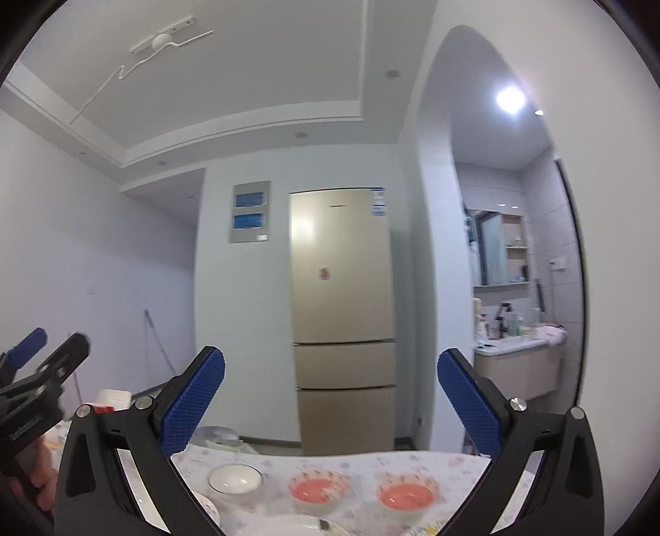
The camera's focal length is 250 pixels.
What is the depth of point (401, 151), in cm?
181.2
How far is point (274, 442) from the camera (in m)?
1.674
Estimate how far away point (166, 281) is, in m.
3.018
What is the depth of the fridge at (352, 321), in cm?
126.7
